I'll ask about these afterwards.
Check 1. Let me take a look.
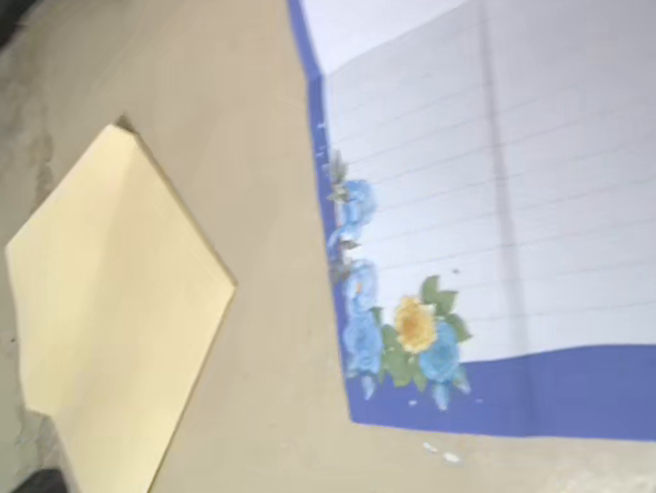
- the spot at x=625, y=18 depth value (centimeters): 16.9
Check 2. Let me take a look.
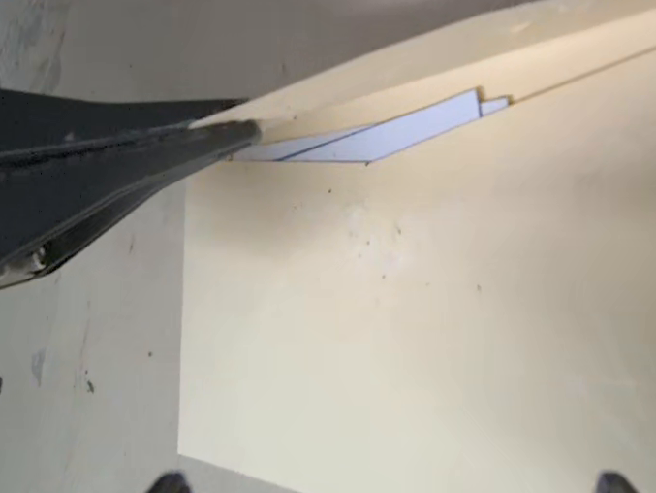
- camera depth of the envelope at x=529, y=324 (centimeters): 16.0
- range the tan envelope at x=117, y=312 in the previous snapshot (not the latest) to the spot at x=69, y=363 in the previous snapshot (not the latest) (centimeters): 7.6
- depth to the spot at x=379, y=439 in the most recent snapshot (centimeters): 19.6
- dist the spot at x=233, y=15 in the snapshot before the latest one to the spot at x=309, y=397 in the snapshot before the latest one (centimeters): 16.3
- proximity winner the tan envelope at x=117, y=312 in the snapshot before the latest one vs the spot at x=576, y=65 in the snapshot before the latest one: spot at x=576, y=65 in the snapshot before the latest one
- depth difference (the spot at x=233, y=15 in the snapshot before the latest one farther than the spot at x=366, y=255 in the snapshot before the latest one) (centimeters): 4.4
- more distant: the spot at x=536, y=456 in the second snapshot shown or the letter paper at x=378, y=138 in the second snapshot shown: letter paper at x=378, y=138 in the second snapshot shown
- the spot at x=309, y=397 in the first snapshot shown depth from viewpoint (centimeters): 29.0
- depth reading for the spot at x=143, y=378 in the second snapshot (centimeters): 29.5
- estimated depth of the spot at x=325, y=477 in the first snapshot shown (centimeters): 28.8
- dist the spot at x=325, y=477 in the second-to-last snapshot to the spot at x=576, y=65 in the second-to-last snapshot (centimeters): 18.8
